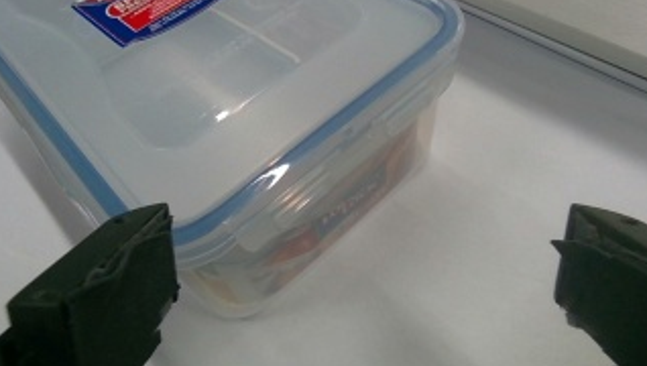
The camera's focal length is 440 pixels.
- pixel (x=110, y=80) camera range: 14 centimeters
- 3D dist pixel (x=568, y=41) to the box at (x=200, y=108): 18 centimeters
- depth of pixel (x=257, y=125): 12 centimeters
- line length pixel (x=110, y=80) to pixel (x=86, y=186): 4 centimeters
